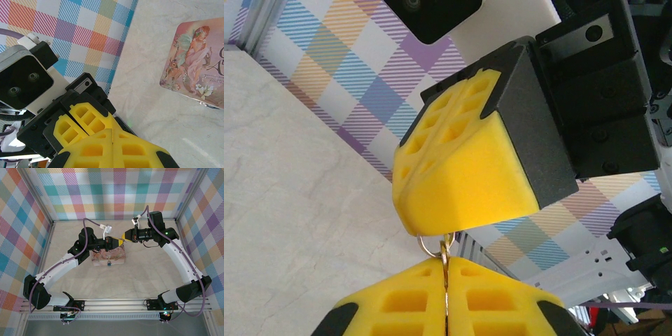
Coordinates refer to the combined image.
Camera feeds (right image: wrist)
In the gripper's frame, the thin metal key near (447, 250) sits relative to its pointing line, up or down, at 0.011 metres up.
